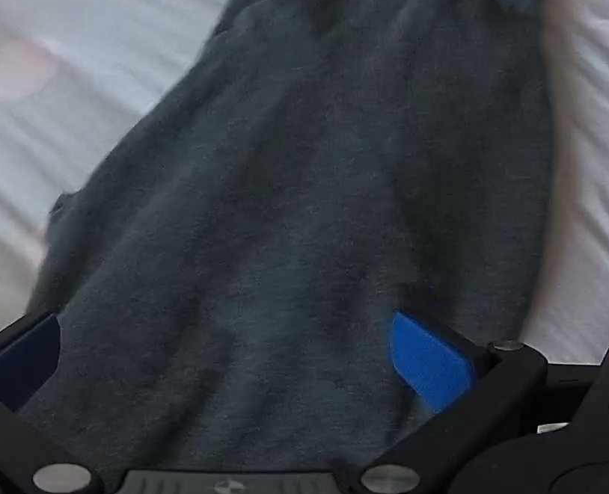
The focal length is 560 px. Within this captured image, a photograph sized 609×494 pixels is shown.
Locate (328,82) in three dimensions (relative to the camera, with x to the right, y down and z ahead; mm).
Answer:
(16, -97, 322)

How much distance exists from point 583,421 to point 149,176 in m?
0.277

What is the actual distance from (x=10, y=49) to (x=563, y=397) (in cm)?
44.8

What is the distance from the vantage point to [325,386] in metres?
0.268

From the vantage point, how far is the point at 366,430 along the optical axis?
10.16 inches

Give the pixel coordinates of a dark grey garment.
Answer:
(338, 149)

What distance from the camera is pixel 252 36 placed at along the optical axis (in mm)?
337

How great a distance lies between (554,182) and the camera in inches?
12.03

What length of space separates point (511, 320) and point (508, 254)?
0.036 meters

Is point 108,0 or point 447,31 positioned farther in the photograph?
point 108,0

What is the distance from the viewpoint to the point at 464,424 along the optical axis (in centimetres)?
7.8

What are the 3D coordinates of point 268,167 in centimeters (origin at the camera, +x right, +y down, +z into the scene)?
(-1.9, -4.3, 30.2)

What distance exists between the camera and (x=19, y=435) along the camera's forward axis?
0.068m

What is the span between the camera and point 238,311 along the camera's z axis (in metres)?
0.281

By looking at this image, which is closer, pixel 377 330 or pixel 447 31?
pixel 377 330

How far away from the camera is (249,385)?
270mm

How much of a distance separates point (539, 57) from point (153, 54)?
26.6 centimetres

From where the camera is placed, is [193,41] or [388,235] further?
[193,41]
